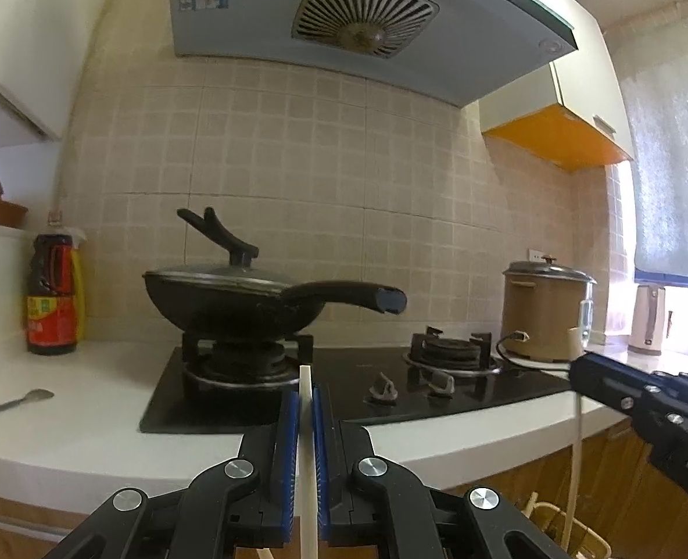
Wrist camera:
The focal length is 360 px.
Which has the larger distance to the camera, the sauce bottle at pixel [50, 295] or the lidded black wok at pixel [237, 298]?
The sauce bottle is further.
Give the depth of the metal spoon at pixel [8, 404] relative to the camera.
Roughly 27.3 cm from the viewpoint.
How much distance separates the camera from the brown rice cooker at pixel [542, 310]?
I'd estimate 79.8 cm.
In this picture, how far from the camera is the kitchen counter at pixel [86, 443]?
25.5 cm or so.
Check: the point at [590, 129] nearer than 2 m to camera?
yes
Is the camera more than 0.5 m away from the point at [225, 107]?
yes
